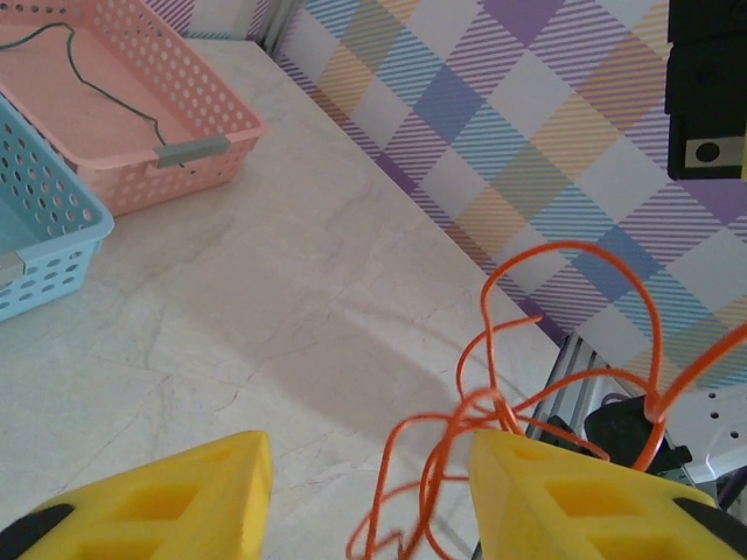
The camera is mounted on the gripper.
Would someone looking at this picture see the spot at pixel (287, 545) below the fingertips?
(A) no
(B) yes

B

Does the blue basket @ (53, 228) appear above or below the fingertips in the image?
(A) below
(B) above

B

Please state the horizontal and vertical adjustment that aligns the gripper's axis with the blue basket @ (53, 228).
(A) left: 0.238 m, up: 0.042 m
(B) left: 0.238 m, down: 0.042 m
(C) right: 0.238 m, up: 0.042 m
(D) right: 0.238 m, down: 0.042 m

B

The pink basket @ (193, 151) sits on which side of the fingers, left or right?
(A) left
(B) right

A

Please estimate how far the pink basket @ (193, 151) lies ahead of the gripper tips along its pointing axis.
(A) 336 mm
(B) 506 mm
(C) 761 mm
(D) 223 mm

A

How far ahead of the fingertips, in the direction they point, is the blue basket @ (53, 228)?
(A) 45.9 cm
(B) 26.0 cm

B

